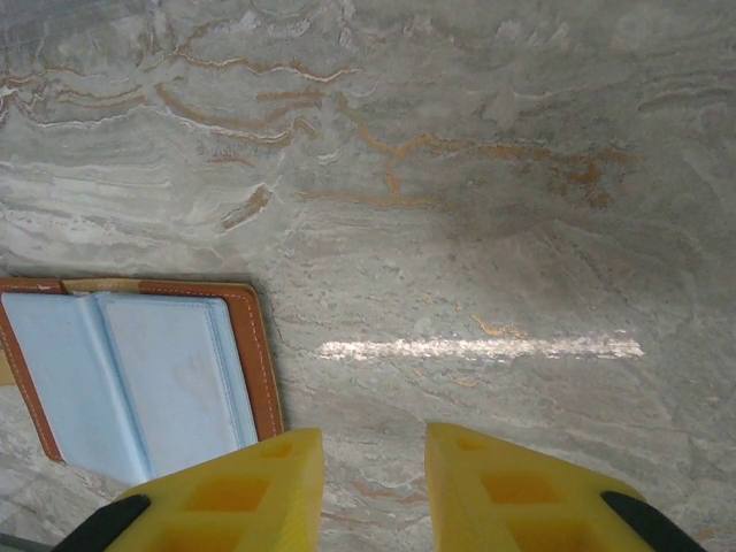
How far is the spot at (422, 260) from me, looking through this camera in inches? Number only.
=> 5.3
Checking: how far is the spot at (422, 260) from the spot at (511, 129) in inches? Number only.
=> 1.7
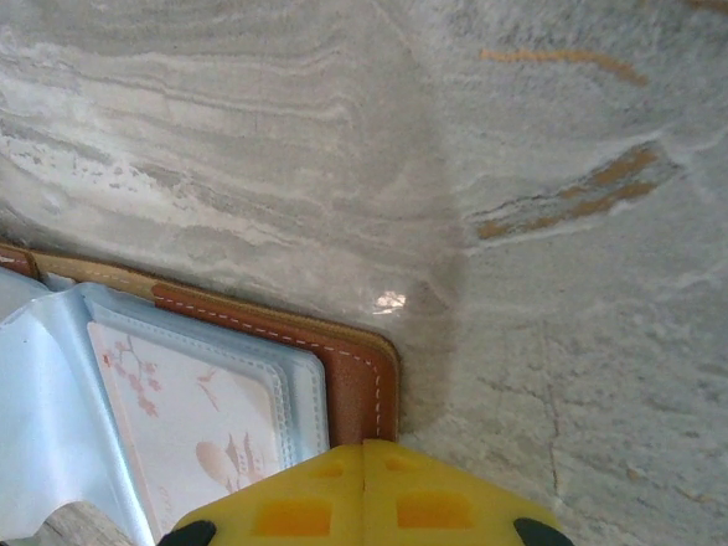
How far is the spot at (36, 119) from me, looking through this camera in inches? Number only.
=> 4.3
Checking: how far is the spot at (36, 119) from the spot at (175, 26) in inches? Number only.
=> 2.0
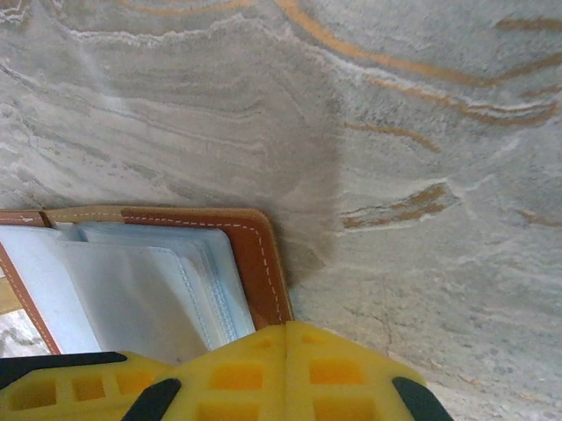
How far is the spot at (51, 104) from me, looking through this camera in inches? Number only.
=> 4.4
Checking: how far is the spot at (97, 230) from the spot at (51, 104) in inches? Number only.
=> 1.7
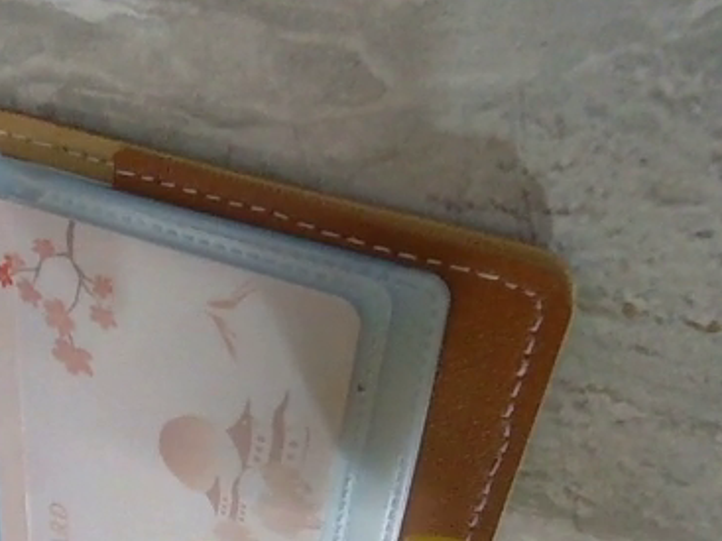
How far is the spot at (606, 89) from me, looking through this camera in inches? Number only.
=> 3.1
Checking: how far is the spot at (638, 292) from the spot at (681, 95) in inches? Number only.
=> 0.8
